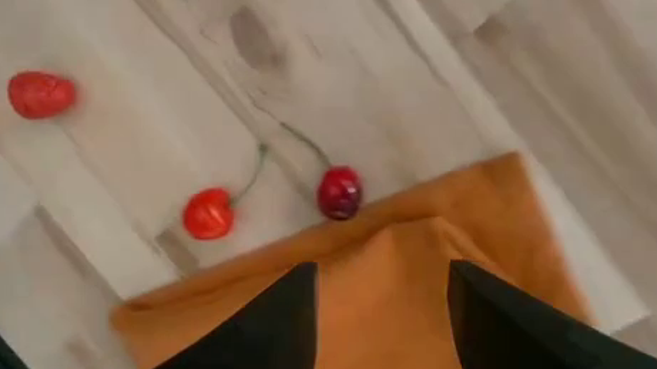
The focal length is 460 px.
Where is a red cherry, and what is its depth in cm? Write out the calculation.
Position in the image: (341, 184)
Edges: (340, 165), (340, 220)
Apparent size = 220 - 165 = 55 px
Physical size ≈ 2.4 cm
Depth = focal length · physical size / apparent size = 460 · 2.4 / 55 = 20.1 cm
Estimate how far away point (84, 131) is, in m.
0.236
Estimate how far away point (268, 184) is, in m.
0.222
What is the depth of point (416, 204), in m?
0.205
